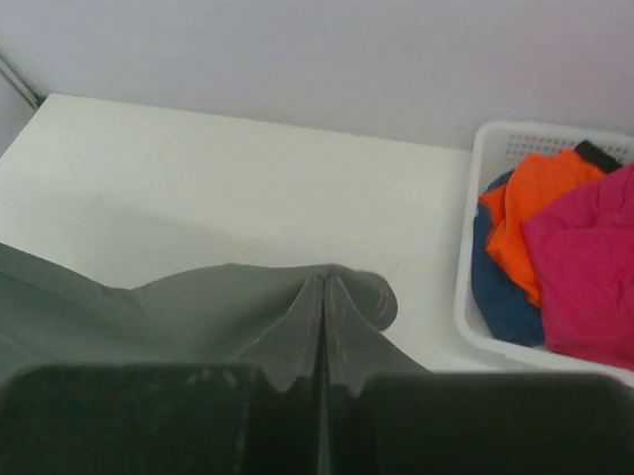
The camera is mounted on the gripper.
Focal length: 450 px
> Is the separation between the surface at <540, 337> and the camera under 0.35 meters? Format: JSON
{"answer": false}
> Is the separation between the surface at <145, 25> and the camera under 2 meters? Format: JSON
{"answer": true}
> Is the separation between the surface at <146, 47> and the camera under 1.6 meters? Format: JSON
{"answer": true}
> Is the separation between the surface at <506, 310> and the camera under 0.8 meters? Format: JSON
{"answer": true}
